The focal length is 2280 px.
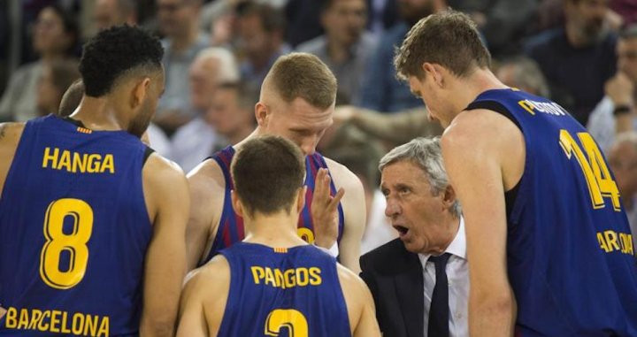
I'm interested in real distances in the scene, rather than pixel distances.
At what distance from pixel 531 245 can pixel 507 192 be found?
0.23 metres

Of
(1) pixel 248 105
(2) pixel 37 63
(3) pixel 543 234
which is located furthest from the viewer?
(2) pixel 37 63

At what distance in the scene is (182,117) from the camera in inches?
822

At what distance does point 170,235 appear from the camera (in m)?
8.79

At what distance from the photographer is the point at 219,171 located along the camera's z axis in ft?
32.1

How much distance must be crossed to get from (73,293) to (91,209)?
329 mm

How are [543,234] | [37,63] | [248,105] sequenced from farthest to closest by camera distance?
[37,63] > [248,105] > [543,234]

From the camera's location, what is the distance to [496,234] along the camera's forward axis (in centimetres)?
841

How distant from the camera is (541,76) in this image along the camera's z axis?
18328 millimetres

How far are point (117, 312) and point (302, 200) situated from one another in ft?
2.80

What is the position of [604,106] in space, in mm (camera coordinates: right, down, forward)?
(2344, -507, 18656)

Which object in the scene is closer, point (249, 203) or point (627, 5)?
point (249, 203)

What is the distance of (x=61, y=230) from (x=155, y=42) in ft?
3.31

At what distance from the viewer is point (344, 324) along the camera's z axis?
852 centimetres

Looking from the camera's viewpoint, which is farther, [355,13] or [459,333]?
[355,13]

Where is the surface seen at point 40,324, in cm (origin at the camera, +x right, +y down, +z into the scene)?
(-106, 59, 869)

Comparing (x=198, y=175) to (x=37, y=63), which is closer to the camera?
(x=198, y=175)

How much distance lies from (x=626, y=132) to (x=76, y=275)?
396 inches

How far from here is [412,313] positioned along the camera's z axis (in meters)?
9.44

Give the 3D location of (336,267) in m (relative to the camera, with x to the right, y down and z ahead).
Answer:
(0.07, 0.38, 8.73)

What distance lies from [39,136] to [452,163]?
1.65 metres

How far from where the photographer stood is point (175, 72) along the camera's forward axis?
2155cm

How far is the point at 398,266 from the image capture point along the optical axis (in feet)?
32.1
